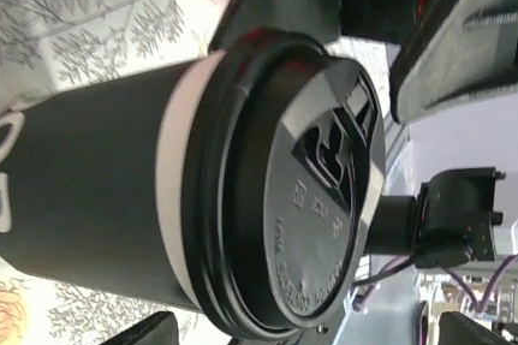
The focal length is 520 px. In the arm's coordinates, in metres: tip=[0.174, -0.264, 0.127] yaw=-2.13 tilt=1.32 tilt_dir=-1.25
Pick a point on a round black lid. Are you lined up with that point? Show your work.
Round black lid: at (274, 206)
Going straight down, the gripper lands at: (17, 295)
Error right in the picture ≈ -0.020 m, ignoring height (the point only appears right of the landing spot because of the viewpoint)
Error up in the picture ≈ 0.030 m
Picture right, in the arm's axes = (cos(yaw), sin(yaw)) = (cos(-2.13), sin(-2.13)) = (-0.531, -0.848)
Picture up, in the arm's axes = (-sin(yaw), cos(yaw)) = (0.848, -0.531)
Move = error right · picture right + error up · picture up = -0.020 · (-0.531, -0.848) + 0.030 · (0.848, -0.531) = (0.036, 0.001) m
New position = tip + move = (0.174, -0.264) + (0.036, 0.001) = (0.210, -0.263) m
Distance to move = √(0.036² + 0.001²) = 0.036 m
Lined up (within 0.02 m)? 0.036 ≥ 0.02, so no
